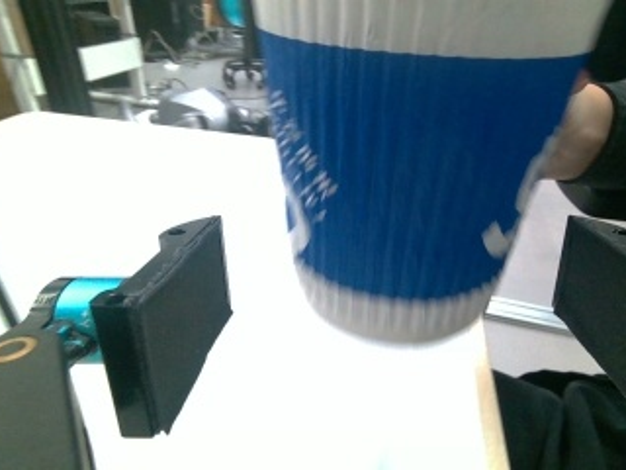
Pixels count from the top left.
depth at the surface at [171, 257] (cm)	10
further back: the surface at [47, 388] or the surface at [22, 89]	surface at [22, 89]
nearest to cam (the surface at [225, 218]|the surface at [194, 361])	surface at [194, 361]
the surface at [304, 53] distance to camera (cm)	6
